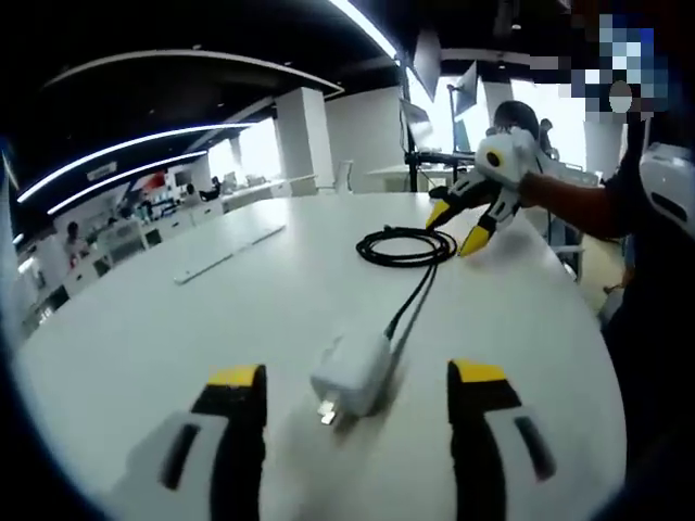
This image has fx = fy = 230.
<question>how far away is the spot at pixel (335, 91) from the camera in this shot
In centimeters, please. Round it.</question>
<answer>407 cm</answer>
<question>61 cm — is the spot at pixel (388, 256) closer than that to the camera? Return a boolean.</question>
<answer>true</answer>
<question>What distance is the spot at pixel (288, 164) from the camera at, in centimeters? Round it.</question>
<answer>421 cm</answer>
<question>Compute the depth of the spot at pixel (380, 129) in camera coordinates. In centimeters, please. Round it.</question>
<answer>428 cm</answer>
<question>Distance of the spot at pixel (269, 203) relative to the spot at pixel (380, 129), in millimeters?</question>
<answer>4234 mm</answer>
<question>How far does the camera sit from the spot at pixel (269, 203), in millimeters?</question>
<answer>997 mm</answer>
